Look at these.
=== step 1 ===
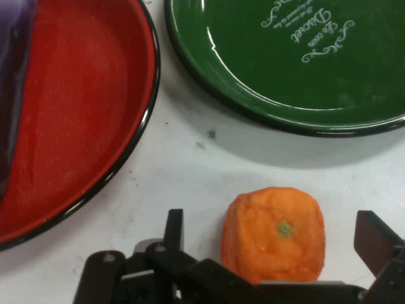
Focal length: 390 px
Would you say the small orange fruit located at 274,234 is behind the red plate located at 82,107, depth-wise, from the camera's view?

No.

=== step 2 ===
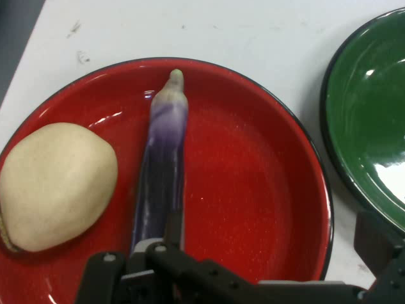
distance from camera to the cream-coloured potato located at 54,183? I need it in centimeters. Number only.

24.7

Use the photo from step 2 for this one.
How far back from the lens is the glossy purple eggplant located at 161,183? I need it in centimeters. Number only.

27.6

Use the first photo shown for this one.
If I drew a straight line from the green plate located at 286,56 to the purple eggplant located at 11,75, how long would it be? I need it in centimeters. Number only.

19.7

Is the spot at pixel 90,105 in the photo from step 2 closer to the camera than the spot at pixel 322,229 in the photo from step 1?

No.

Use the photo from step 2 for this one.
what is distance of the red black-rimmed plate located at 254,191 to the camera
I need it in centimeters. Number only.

30.3

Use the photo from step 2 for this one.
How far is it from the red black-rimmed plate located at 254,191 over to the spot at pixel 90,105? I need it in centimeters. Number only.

15.2

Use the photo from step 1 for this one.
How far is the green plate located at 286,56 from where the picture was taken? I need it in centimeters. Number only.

28.9

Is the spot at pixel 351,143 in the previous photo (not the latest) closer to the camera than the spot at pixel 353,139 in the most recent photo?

Yes.

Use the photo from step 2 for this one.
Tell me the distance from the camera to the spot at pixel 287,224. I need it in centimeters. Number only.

28.8

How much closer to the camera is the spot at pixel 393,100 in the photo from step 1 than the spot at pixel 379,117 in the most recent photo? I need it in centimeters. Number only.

5.6

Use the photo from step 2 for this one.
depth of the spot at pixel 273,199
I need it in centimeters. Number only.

29.9

